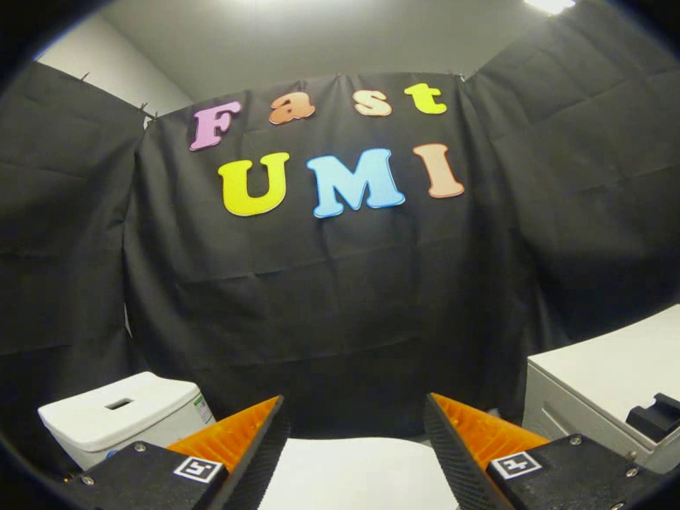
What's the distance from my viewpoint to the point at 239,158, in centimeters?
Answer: about 116.8 cm
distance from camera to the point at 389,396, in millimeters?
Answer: about 995 mm
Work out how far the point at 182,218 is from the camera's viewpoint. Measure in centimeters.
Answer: about 108.2 cm
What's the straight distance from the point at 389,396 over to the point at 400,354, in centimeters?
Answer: about 21.5 cm
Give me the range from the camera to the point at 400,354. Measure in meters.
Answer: about 1.020 m
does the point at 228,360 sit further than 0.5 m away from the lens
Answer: yes
